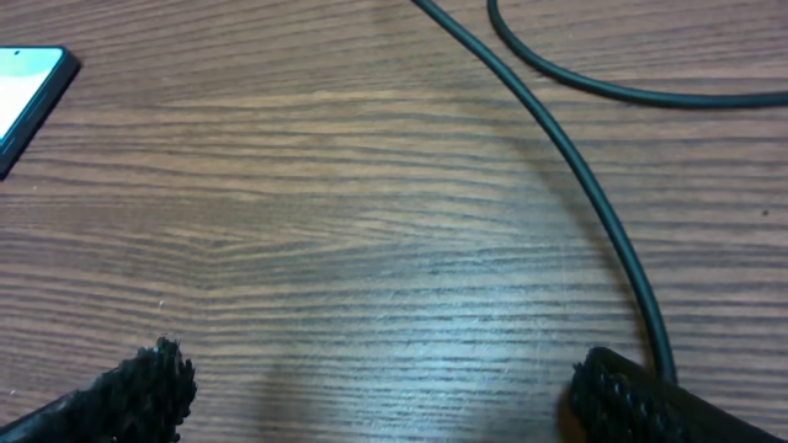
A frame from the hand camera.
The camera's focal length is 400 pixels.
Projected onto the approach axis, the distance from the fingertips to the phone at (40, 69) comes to 15.3cm.
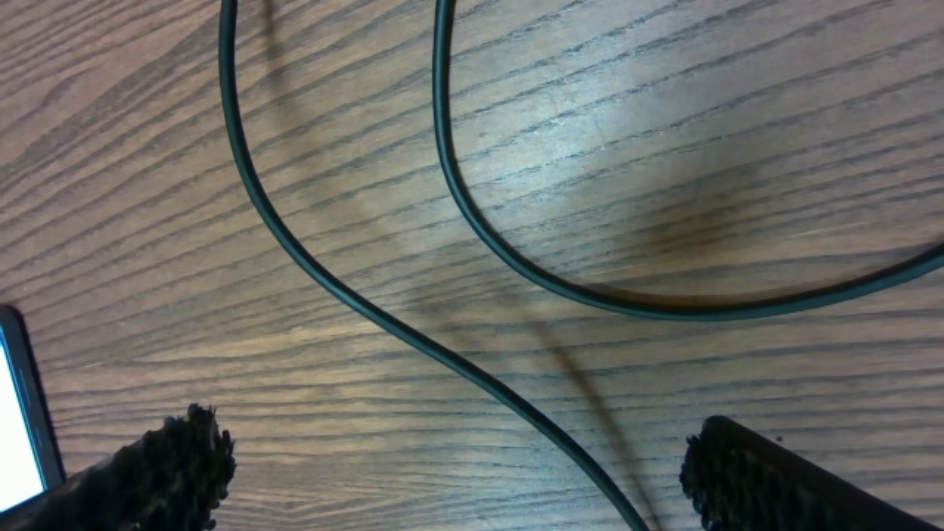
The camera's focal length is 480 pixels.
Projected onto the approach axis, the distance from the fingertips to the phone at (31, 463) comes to 9.4cm.
